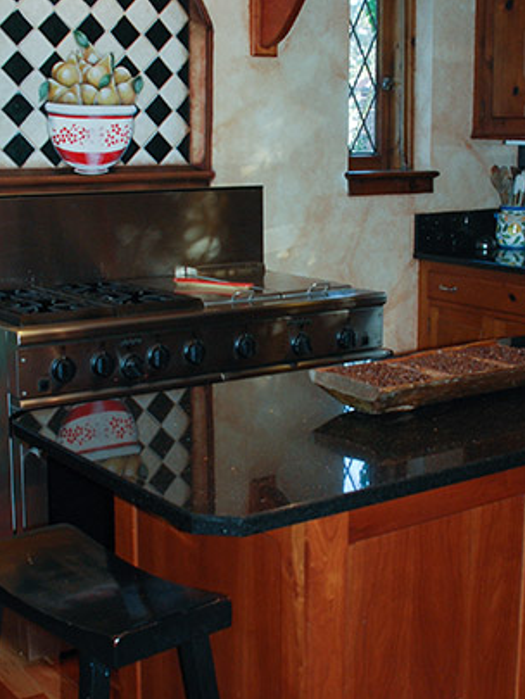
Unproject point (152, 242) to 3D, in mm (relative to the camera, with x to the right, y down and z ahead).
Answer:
(-366, -358, 3916)

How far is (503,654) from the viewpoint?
2.23m

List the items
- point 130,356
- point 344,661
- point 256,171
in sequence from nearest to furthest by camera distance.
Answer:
point 344,661, point 130,356, point 256,171

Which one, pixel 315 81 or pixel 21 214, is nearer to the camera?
pixel 21 214

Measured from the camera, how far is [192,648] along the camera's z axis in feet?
6.25

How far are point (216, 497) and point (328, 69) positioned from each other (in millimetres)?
2876

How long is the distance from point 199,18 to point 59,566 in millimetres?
2447

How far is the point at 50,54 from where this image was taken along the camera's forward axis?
3623 millimetres

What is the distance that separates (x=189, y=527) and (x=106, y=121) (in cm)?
221

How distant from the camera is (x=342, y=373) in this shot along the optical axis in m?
2.29

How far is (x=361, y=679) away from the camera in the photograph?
78.7 inches

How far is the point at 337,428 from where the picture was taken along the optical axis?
2.16m

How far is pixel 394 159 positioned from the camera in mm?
4736

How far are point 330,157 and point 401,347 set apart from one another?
870 mm

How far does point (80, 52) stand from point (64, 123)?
0.81 ft

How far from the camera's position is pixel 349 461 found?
6.40ft

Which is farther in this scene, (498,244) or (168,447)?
(498,244)

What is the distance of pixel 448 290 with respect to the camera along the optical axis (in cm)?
466

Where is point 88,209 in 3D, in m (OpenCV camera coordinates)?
(-0.56, -0.45, 3.75)

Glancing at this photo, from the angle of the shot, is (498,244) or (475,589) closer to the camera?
(475,589)

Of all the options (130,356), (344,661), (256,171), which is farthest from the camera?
(256,171)

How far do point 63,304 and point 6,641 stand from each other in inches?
36.7

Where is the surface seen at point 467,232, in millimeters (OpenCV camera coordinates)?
(853, -490, 4874)
